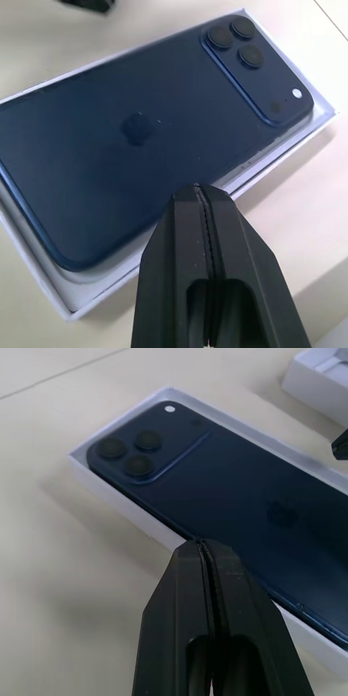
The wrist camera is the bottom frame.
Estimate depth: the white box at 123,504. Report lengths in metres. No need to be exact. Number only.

0.15

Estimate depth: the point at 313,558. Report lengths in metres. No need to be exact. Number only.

0.13

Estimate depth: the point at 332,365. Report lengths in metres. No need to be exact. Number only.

0.26

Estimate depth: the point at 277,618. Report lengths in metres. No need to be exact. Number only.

0.06

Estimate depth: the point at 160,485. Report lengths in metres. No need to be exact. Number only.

0.15

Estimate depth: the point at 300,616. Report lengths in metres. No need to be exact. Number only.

0.12

